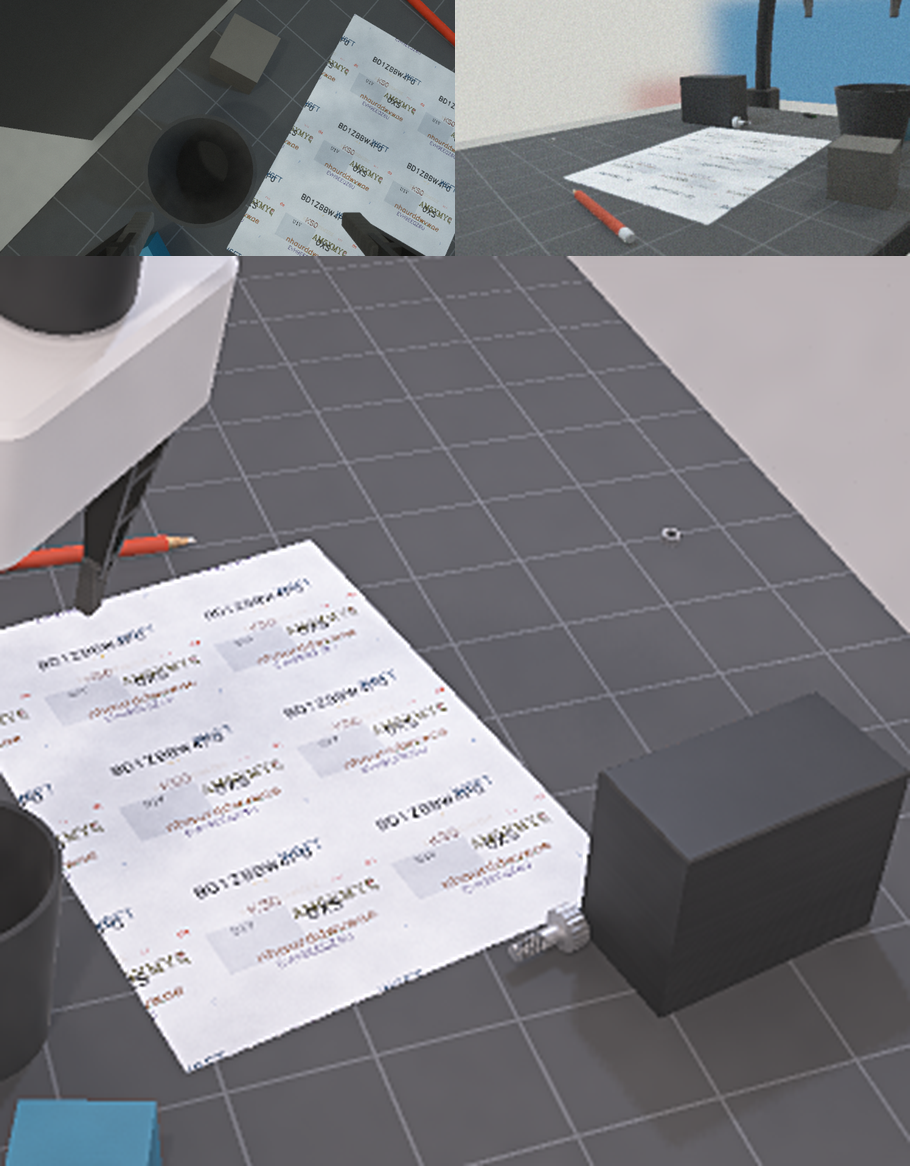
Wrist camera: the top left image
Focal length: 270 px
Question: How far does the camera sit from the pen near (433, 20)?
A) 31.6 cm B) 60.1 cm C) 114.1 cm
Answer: A) 31.6 cm

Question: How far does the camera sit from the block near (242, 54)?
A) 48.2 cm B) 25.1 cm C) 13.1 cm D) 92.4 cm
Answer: B) 25.1 cm

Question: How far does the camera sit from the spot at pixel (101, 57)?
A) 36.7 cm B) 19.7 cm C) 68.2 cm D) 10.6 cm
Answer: C) 68.2 cm

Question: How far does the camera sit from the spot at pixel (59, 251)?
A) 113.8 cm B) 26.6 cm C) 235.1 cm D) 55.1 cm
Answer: B) 26.6 cm

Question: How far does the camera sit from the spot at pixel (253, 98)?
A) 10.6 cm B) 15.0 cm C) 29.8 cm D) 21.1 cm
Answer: C) 29.8 cm

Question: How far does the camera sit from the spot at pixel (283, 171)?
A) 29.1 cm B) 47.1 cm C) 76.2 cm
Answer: A) 29.1 cm

